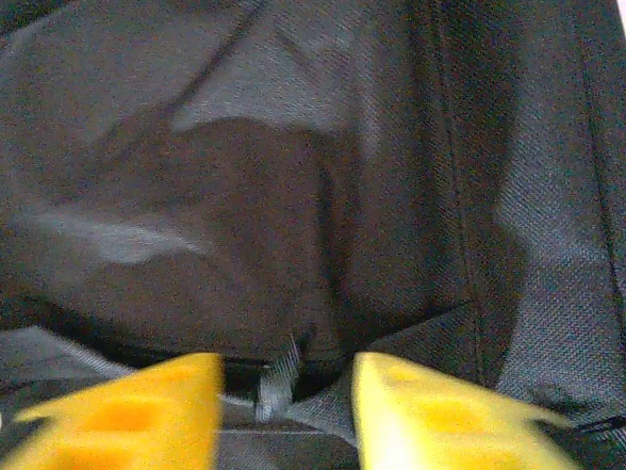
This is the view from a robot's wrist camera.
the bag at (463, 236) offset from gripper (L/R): 6 cm to the right
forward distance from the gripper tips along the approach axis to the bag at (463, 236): 5 cm
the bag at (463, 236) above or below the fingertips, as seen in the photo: above
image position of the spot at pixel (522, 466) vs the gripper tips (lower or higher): lower
